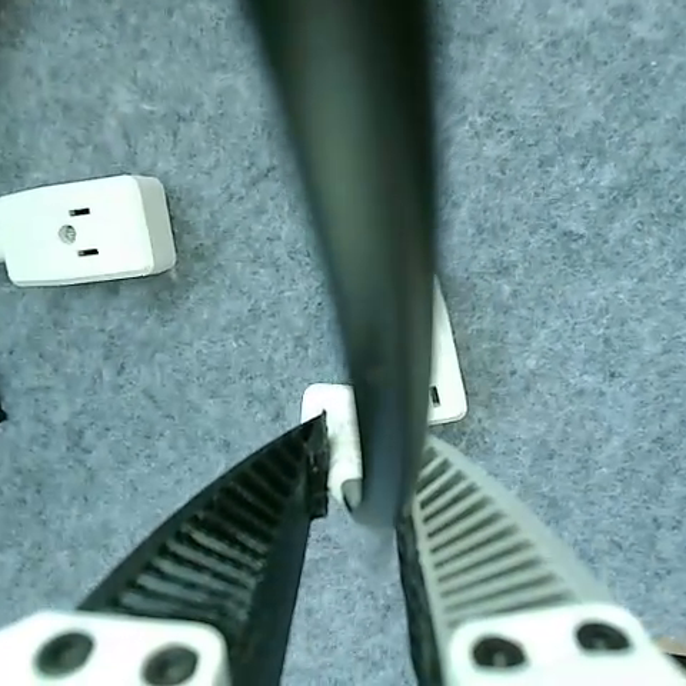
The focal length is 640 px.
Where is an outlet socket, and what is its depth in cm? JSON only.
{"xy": [79, 233], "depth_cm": 18.8}
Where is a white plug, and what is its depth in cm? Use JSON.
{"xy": [446, 378], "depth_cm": 20.1}
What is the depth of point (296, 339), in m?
0.216
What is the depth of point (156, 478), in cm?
23.7
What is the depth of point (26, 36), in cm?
19.8
